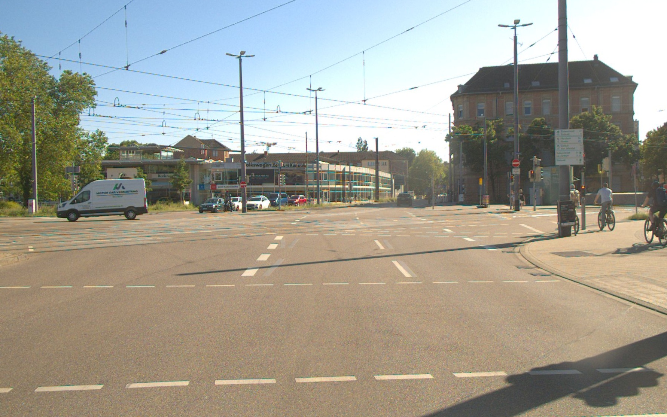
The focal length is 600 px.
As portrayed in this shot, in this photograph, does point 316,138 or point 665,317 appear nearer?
point 665,317

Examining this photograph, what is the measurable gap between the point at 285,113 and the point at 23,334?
948 inches

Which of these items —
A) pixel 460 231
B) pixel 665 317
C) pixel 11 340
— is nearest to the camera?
pixel 11 340

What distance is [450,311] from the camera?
330 inches

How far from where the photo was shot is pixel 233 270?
13.0 m

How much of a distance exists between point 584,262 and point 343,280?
20.5 ft

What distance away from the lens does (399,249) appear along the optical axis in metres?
17.9

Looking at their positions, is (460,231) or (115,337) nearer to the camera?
(115,337)

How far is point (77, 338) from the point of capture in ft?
21.8

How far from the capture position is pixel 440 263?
1450 centimetres

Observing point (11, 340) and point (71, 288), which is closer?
point (11, 340)

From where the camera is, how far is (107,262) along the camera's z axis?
1448 centimetres

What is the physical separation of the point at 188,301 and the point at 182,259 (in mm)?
6225

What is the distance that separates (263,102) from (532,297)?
2565cm

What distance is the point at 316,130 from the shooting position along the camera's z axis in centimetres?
7650

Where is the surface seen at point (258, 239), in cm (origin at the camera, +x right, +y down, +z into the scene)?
(-257, 103, 2079)

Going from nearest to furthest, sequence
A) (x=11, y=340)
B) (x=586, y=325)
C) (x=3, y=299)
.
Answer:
(x=11, y=340) < (x=586, y=325) < (x=3, y=299)

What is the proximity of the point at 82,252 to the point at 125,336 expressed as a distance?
1070 centimetres

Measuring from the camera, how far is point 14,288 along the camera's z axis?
10391 millimetres

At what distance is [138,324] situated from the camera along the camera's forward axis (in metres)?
7.46

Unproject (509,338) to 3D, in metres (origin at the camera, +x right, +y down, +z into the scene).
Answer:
(1.96, 1.39, 6.77)

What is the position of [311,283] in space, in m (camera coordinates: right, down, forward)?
(-0.39, 1.31, 11.02)

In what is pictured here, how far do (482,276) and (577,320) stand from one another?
166 inches
